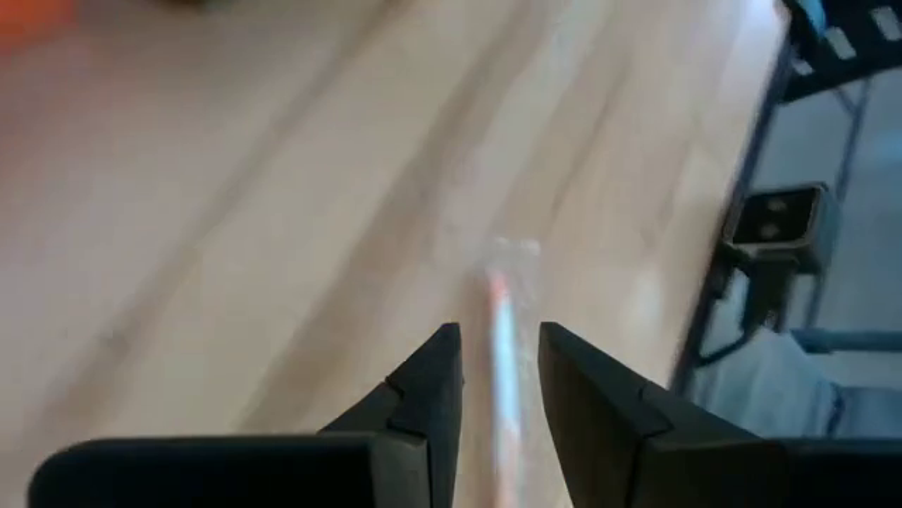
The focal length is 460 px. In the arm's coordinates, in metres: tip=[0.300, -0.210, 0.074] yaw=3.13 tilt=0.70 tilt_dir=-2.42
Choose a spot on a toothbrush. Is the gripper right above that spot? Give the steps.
Toothbrush: pixel (496, 313)
Spot straight below the gripper: (375, 325)
Gap right in the image ≈ 0.051 m
Gap up in the image ≈ 0.004 m
Image right, in the arm's axes = (cos(yaw), sin(yaw)) = (cos(3.13), sin(3.13)) = (-1.000, 0.012)
Image up, in the arm's axes = (-sin(yaw), cos(yaw)) = (-0.012, -1.000)
Move = gap right · image right + gap up · image up = 0.051 · (-1.000, 0.012) + 0.004 · (-0.012, -1.000) = (-0.051, -0.003) m
Goal = tip + move = (0.300, -0.210) + (-0.051, -0.003) = (0.249, -0.213) m
Length of the move = √((-0.051)² + (-0.003)²) = 0.051 m
Lined up (within 0.02 m)? 0.051 ≥ 0.02, so no
